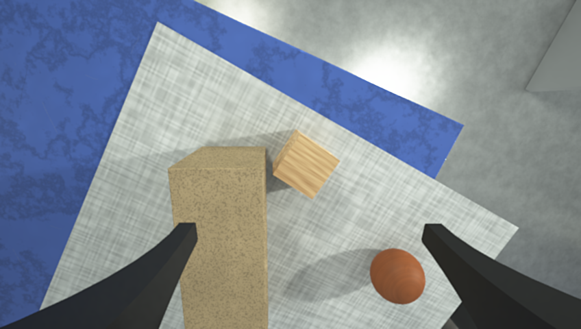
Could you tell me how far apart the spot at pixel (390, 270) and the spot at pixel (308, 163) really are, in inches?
5.6
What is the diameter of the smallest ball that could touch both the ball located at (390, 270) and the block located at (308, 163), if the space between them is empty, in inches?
4.3
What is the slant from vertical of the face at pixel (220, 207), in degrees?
90
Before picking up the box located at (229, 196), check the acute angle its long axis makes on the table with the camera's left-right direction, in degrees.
90
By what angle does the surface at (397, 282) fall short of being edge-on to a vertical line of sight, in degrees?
56
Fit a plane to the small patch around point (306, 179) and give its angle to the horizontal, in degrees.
0
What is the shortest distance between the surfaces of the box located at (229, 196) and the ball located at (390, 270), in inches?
4.5
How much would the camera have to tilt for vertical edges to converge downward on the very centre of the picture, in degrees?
14
